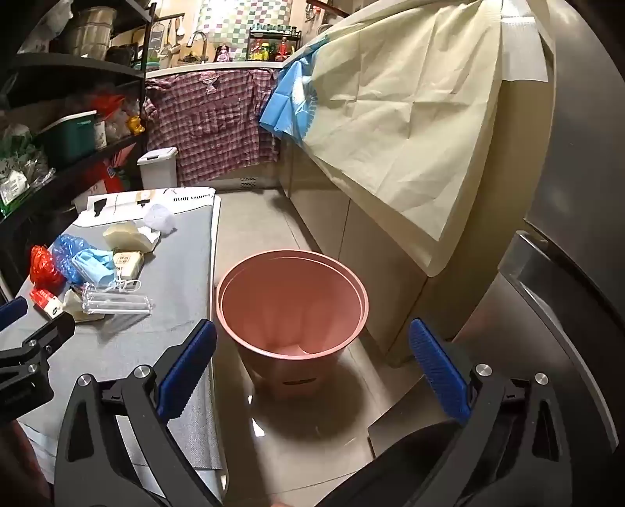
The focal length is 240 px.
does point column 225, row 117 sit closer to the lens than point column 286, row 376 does no
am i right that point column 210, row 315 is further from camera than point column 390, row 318 no
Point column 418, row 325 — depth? Close to 10.1 cm.
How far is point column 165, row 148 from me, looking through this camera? I'd estimate 109.9 cm.
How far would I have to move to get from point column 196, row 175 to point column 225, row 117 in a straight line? I get 38.7 cm.
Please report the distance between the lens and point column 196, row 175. I'd estimate 126.0 cm.
